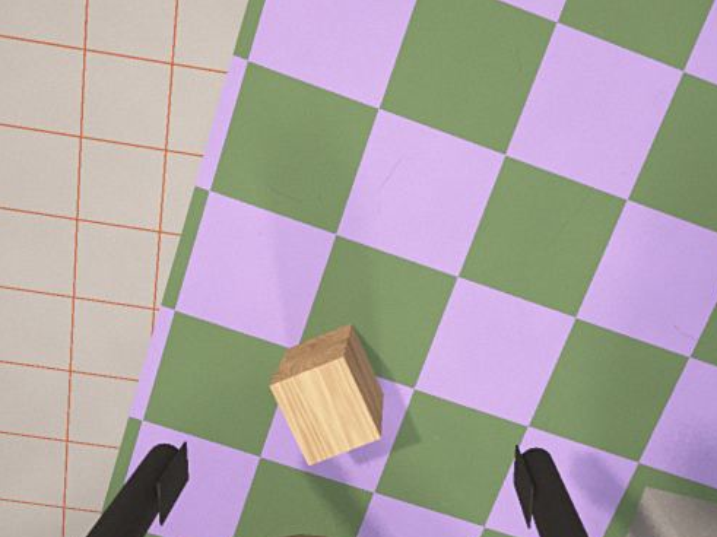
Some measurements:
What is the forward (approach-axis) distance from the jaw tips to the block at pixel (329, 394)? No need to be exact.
Moving straight along its axis, the tool tip reaches the level of the block at pixel (329, 394) after 4 cm.
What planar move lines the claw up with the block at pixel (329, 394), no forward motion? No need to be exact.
In the wrist camera view, aligning the jaws with the block at pixel (329, 394) takes a move of 1 cm to the left and 0 cm up.
